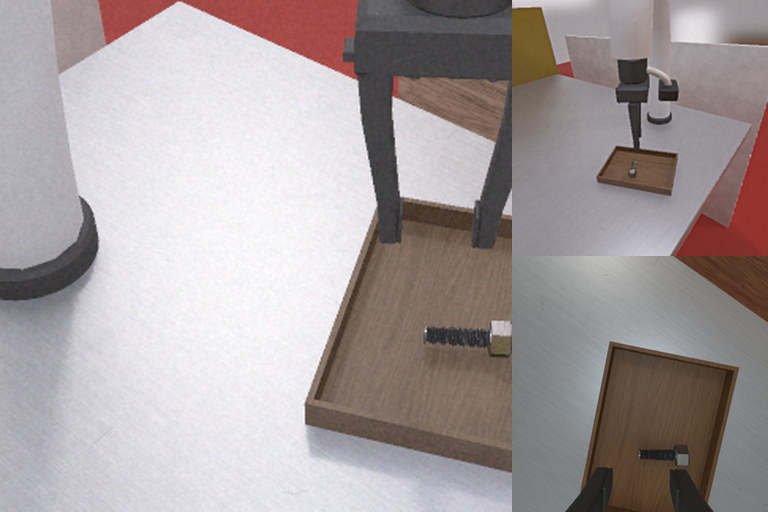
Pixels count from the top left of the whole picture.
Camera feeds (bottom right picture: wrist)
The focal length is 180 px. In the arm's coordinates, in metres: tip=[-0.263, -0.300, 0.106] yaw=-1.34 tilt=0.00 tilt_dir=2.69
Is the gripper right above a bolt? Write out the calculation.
Bolt: at (665, 454)
Where the gripper would land: (641, 438)
Error right in the picture ≈ 0.024 m
Error up in the picture ≈ -0.011 m
Picture right, in the arm's axes = (cos(yaw), sin(yaw)) = (cos(-1.34), sin(-1.34)) = (0.229, -0.973)
Picture up, in the arm's axes = (-sin(yaw), cos(yaw)) = (0.973, 0.229)
Move = error right * picture right + error up * picture up = 0.024 * (0.229, -0.973) + (-0.011) * (0.973, 0.229) = (-0.005, -0.026) m
New position = tip + move = (-0.263, -0.300) + (-0.005, -0.026) = (-0.268, -0.326) m
Length of the move = sqrt((-0.005)^2 + (-0.026)^2) = 0.026 m
Lined up (within 0.02 m)? 0.026 >= 0.02, so no
